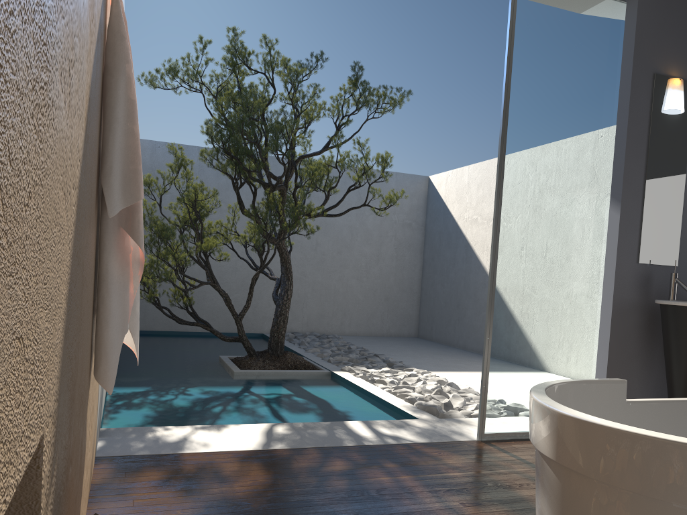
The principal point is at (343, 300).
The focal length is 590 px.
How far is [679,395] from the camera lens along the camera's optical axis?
12.1 feet

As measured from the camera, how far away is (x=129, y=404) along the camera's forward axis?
4.41 m

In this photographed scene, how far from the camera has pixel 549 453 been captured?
1516 millimetres

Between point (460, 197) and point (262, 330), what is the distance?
12.1ft

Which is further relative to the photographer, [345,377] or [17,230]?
[345,377]

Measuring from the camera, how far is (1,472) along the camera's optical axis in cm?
60

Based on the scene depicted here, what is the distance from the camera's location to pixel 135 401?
450 centimetres

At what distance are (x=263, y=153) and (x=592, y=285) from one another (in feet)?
9.98

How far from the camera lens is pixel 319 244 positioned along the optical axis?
374 inches

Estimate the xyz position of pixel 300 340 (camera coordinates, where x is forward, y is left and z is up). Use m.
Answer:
(8.40, 0.61, -0.57)

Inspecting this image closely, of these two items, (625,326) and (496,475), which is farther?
(625,326)

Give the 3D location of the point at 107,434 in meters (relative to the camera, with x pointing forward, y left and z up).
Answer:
(3.44, 1.37, -0.78)

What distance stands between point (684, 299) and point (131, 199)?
3.80 m

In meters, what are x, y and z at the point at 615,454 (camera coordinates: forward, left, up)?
(1.33, -0.61, -0.34)

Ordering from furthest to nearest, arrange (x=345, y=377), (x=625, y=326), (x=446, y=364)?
(x=446, y=364)
(x=345, y=377)
(x=625, y=326)

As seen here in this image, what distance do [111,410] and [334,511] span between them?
229 cm

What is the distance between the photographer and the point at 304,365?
628 centimetres

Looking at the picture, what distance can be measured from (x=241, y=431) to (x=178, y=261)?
217 centimetres

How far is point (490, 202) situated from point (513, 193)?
15.3 feet

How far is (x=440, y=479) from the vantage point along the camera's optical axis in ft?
9.93

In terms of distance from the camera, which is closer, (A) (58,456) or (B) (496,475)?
(A) (58,456)

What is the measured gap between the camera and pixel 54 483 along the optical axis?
3.65 feet

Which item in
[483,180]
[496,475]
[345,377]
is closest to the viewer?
[496,475]
